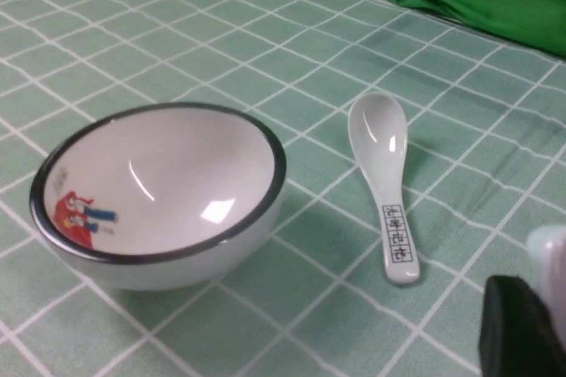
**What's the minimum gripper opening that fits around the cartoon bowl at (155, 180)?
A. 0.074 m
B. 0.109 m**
B

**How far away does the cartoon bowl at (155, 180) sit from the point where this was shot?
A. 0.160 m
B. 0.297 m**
B

